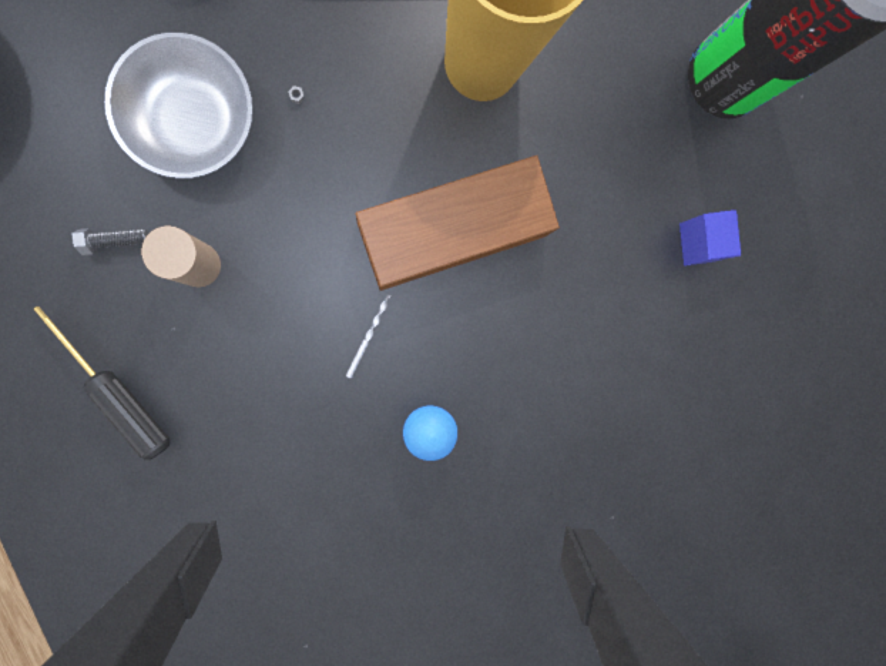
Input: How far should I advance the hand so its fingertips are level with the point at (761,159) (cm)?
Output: 31.7 centimeters
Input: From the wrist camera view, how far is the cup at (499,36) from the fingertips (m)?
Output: 0.279 meters
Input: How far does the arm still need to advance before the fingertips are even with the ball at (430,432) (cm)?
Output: 19.1 centimeters
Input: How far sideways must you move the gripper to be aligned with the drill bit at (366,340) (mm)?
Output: 31 millimeters to the left
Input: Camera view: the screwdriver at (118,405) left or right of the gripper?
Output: left
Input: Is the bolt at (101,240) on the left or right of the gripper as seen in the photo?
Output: left
